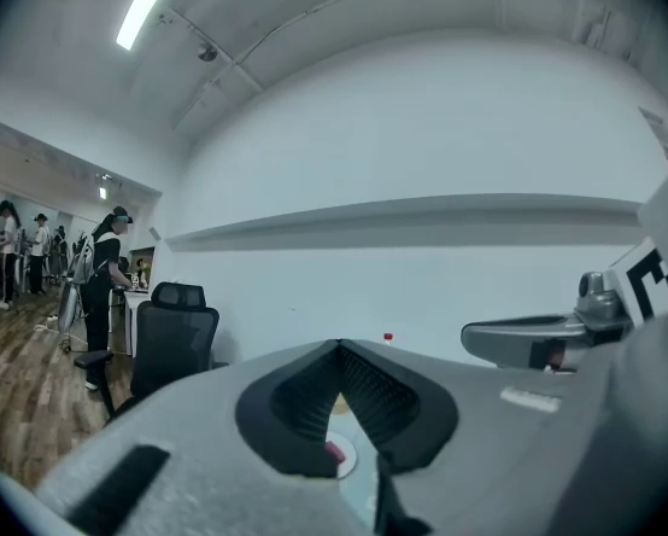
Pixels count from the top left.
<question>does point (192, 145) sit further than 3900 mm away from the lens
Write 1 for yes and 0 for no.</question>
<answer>0</answer>
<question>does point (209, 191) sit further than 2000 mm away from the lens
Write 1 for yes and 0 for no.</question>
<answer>0</answer>
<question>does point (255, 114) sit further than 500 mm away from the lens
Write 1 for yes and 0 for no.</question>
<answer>1</answer>
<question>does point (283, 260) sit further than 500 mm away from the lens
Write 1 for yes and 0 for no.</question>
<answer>1</answer>
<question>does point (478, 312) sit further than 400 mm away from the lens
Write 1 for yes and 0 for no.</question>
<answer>1</answer>
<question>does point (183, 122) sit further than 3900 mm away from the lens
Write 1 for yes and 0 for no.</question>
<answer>0</answer>
